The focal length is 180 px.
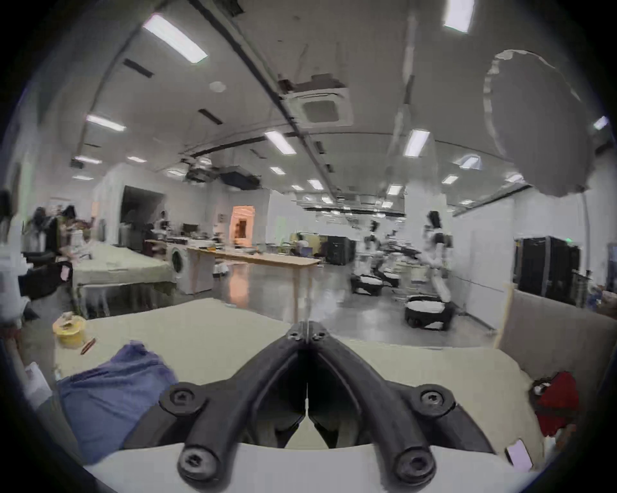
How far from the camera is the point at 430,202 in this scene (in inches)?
190.41

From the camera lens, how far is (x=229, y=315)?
3.305ft

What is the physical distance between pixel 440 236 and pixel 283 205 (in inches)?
265.85

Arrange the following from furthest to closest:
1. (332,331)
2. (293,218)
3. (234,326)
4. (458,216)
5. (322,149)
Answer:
(293,218)
(322,149)
(458,216)
(332,331)
(234,326)

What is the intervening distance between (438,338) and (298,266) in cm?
185.0

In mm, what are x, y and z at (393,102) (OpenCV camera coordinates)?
(2401, -4079, 3732)

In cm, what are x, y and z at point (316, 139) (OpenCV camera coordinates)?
(31.5, -421.9, 634.8)

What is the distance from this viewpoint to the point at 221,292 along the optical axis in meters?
2.850

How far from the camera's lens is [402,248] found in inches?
80.42

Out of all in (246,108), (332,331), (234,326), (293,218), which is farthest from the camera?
(293,218)

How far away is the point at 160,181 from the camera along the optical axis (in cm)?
514.7

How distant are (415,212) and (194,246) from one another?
19.070 feet

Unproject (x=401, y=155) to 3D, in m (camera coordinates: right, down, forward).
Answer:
(3.690, -3.618, 6.039)

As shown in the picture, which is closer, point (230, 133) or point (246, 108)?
point (246, 108)

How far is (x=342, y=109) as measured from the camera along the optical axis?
8.282 ft

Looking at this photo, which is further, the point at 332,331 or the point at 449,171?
the point at 449,171

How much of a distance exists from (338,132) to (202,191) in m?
6.203

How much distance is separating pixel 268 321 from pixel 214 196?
26.008ft

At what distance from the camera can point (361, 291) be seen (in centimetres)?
354.6

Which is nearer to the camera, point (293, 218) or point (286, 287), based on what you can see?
point (286, 287)

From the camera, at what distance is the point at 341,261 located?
8.010m

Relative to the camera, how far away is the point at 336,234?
8333 mm

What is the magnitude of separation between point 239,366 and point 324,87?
3.360m
